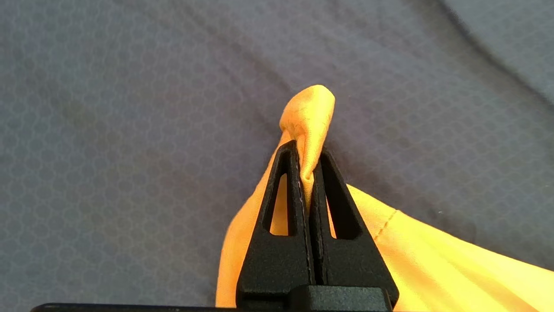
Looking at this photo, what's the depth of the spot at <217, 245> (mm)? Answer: 139
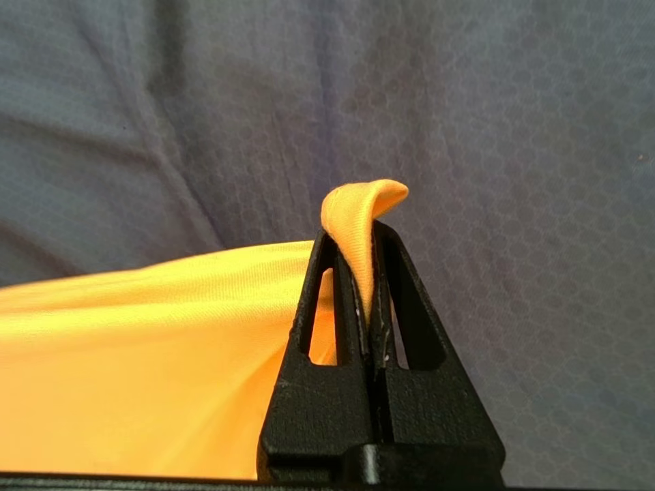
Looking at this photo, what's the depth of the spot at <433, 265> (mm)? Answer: 187
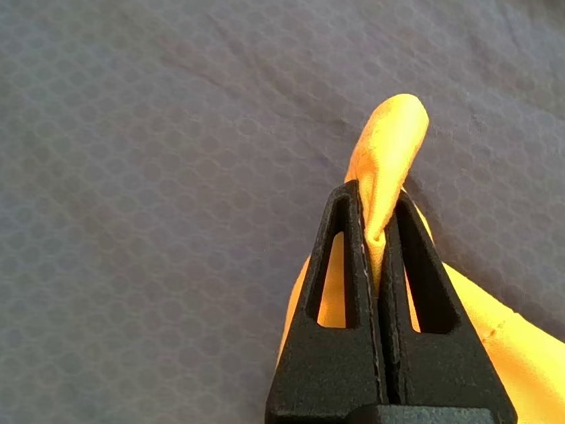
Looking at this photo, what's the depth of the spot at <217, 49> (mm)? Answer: 173
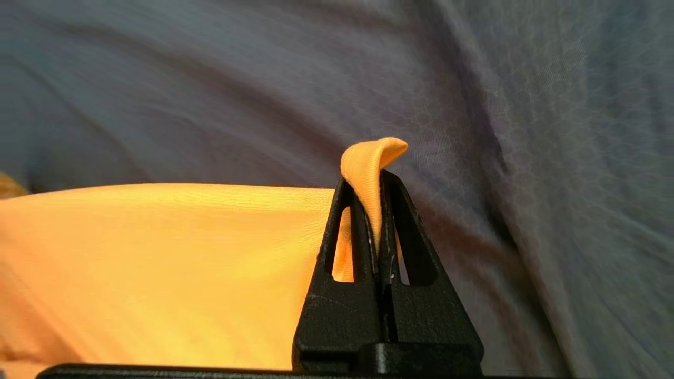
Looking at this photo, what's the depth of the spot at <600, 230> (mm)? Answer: 152
